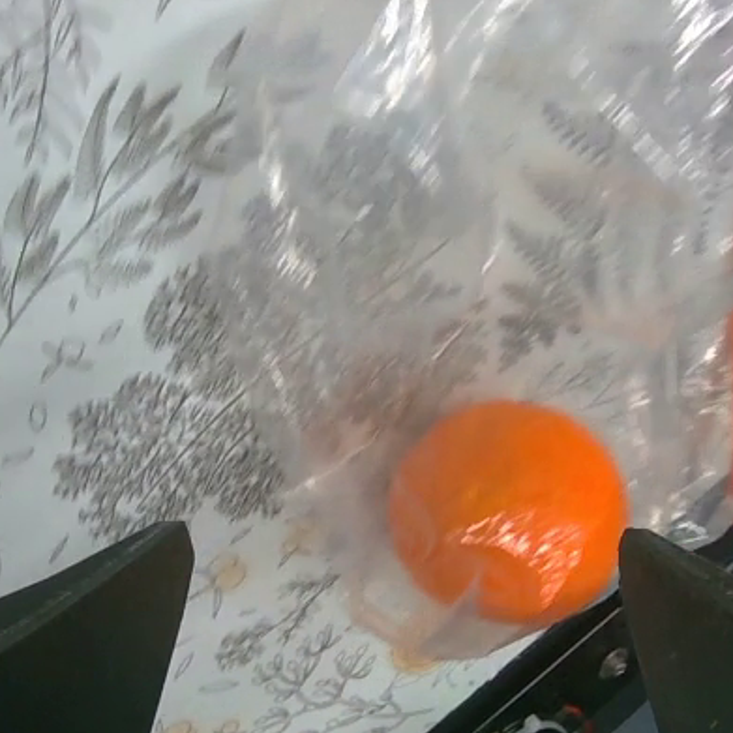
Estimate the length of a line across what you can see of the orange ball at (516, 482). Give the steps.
True size ~ 6.6 cm
Edges: (477, 602), (542, 407)
Size in the image = sqrt((542 - 477)**2 + (602 - 407)**2) = 206 px
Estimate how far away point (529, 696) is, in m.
0.37
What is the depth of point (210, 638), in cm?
25.3
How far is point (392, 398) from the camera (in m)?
0.25
